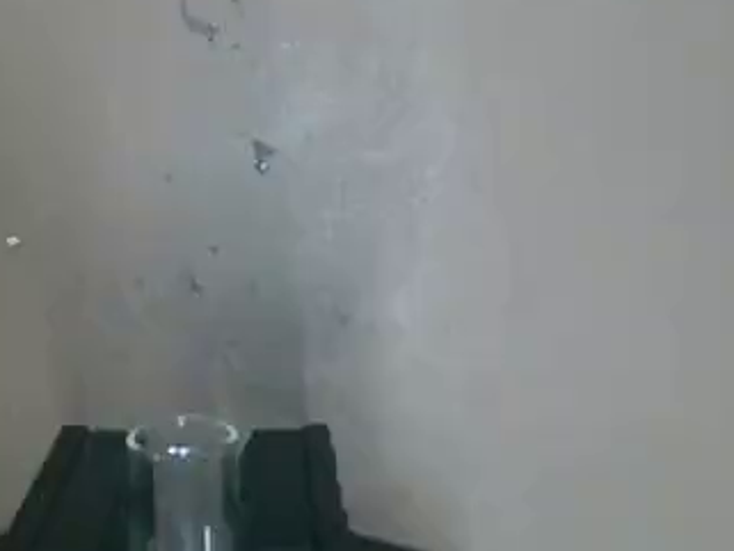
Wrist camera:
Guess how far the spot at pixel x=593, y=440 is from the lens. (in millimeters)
198mm
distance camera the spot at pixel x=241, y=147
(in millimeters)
193mm
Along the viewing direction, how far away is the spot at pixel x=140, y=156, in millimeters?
191mm
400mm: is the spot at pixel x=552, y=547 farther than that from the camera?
no
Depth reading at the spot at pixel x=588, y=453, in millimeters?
198mm
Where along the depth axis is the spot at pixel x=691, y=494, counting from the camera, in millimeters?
199mm
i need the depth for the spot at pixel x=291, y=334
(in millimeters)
192mm
